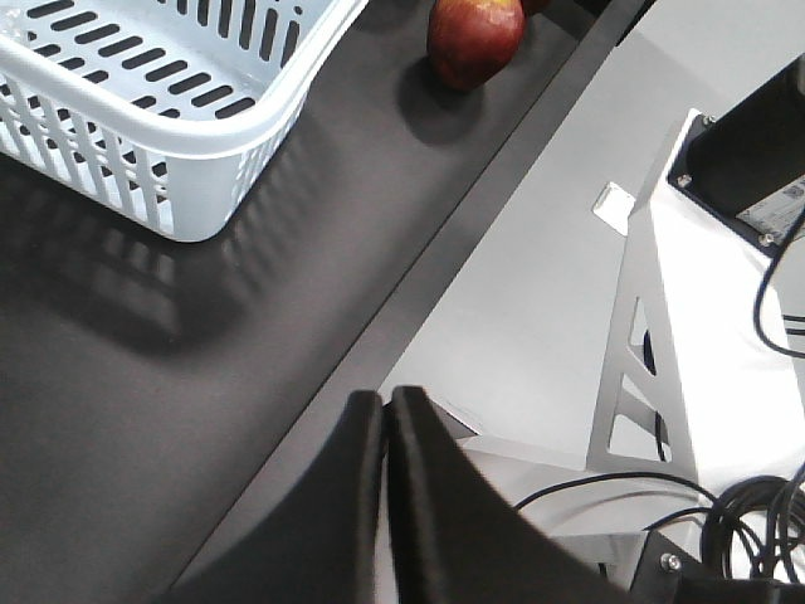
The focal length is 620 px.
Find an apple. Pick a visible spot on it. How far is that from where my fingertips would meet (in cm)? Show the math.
Where the fingertips would meet: pixel (390, 433), depth ≈ 12.0 cm
Apple: pixel (473, 34), depth ≈ 46.6 cm
Ahead = object depth - fingertip depth = 46.6 - 12.0 = 34.6 cm
Right of the fingertips ≈ 6.2 cm
Down from the fingertips ≈ -21.0 cm
Distance = sqrt(ahead^2 + right^2 + down^2) = sqrt(34.6^2 + 6.2^2 + (-21.0)^2) = 40.9 cm
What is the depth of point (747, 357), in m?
0.39
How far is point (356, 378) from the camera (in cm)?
32.3
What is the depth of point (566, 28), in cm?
60.3
